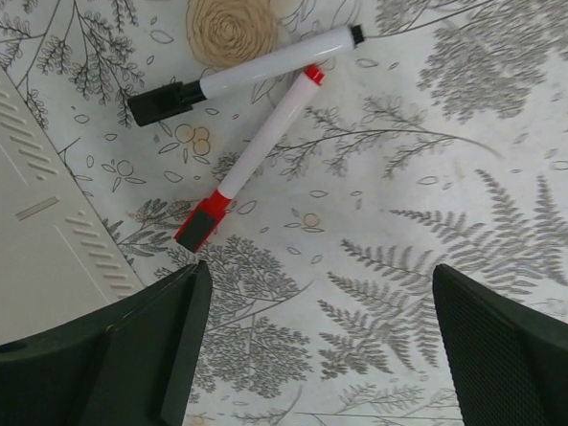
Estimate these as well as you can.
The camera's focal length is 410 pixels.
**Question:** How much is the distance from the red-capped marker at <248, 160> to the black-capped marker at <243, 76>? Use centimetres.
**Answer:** 4 centimetres

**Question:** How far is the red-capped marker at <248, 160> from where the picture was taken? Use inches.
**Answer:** 7 inches

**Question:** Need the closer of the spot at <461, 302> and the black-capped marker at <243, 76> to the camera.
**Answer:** the spot at <461, 302>

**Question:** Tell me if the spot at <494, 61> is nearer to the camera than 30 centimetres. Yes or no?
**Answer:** yes

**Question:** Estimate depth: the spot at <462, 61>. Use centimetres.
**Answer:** 17 centimetres

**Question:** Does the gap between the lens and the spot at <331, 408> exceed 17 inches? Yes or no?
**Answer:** no

